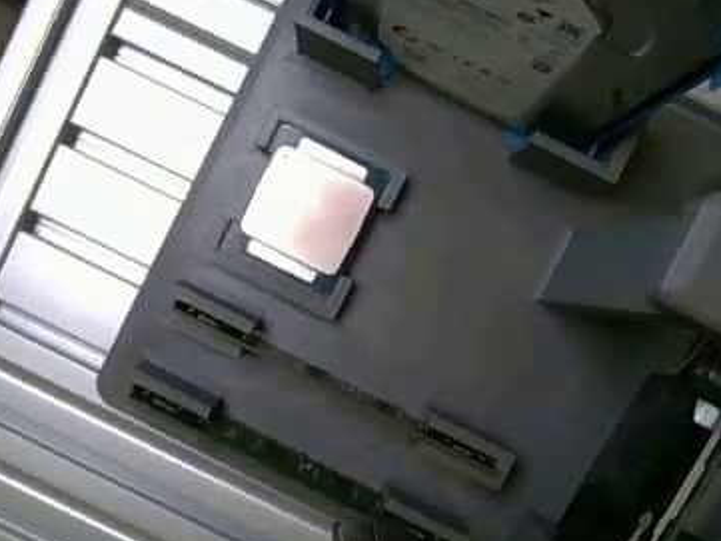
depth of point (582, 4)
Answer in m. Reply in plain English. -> Roughly 0.201 meters.
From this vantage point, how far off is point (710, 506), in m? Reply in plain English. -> It's roughly 0.326 meters from the lens.
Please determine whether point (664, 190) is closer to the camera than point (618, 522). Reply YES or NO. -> NO.
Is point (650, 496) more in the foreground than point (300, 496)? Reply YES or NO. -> YES.
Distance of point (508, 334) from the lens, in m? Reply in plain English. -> About 0.315 meters from the camera.
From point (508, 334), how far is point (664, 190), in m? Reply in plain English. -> ~0.083 meters
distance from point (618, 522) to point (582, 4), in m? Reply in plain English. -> About 0.155 meters.
